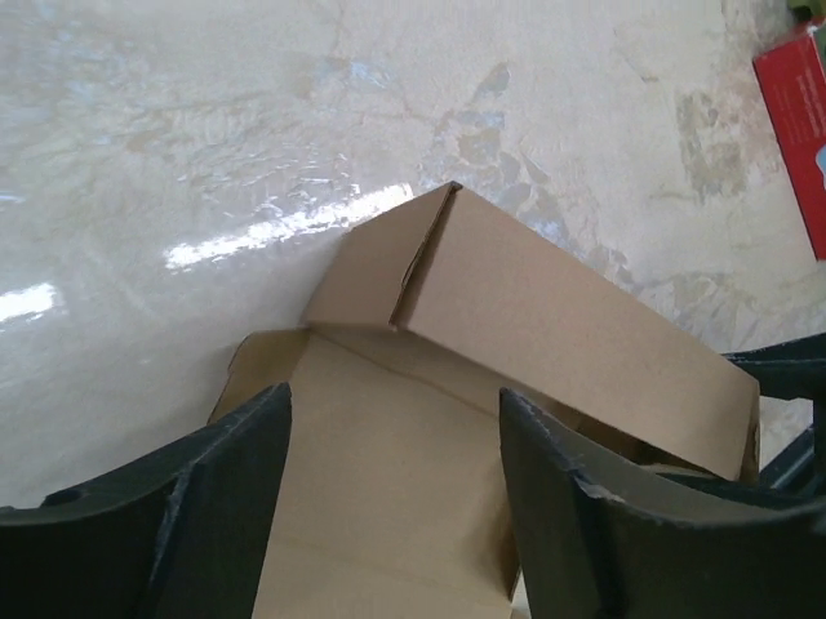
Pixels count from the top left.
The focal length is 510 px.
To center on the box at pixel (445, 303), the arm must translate right.
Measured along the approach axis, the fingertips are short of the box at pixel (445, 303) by 2 cm.
